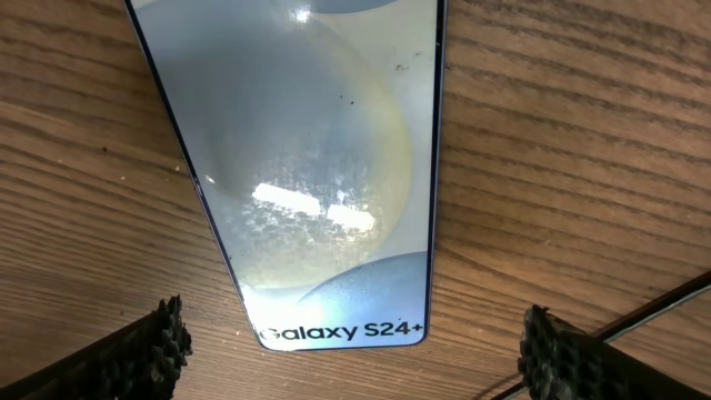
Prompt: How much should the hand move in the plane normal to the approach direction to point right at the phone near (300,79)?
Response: 0.014 m to the left / 0.059 m up.

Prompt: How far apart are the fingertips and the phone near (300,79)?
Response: 0.067 m.

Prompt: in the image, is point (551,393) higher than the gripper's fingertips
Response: No.

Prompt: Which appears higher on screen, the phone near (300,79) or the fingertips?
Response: The phone near (300,79).

